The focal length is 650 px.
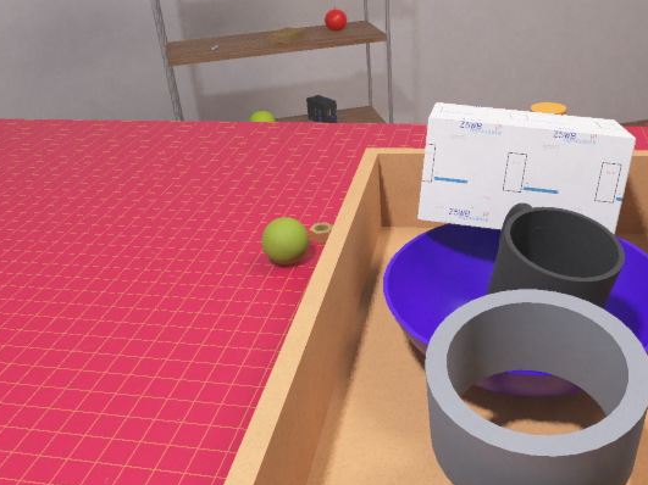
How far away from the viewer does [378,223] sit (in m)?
0.58

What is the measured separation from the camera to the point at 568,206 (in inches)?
16.71

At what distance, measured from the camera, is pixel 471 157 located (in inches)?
16.85

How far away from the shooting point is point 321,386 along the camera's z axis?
380 mm

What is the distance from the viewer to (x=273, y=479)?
29.4cm

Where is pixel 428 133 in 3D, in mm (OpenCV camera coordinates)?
(70, -72, 429)

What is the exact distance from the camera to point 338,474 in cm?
35.6

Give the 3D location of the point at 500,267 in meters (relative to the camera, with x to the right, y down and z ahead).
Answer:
(0.098, 0.014, 0.355)

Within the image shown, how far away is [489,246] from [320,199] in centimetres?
22.8

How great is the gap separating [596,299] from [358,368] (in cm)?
16.3

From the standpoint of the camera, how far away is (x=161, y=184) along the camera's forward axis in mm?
731

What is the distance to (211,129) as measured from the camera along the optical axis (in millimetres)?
877

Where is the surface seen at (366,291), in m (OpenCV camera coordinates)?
(0.034, 0.039, 0.508)

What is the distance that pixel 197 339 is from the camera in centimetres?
48.0
